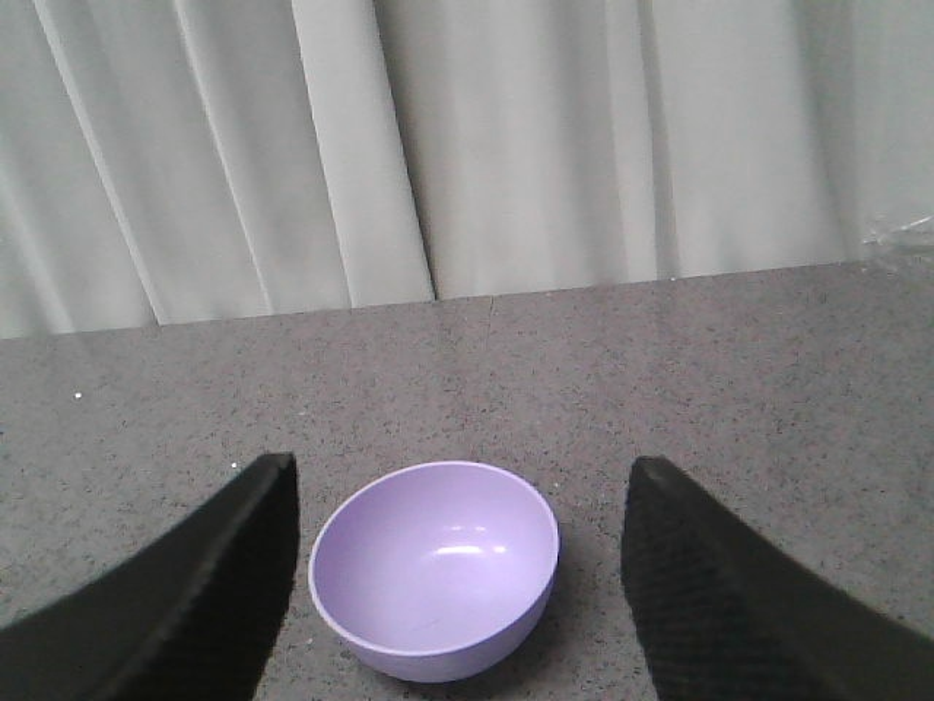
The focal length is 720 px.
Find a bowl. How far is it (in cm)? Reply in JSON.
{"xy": [432, 565], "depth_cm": 42.8}
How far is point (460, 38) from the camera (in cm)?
68.0
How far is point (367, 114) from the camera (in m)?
0.693
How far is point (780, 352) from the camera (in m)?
0.602
